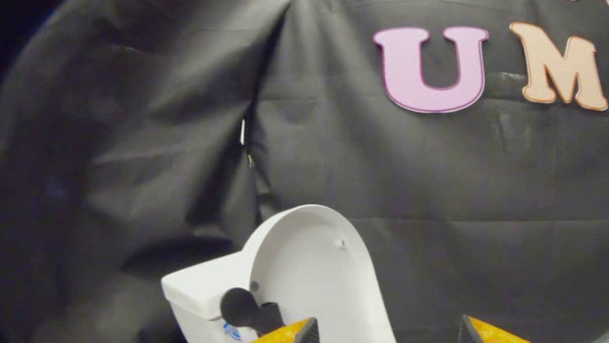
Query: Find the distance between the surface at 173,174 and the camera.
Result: 23.6 inches
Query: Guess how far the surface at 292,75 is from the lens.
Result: 31.9 inches
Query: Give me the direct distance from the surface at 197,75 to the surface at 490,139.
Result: 29.8 inches
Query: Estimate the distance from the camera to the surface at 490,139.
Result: 23.7 inches
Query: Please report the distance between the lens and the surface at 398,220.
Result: 26.8 inches
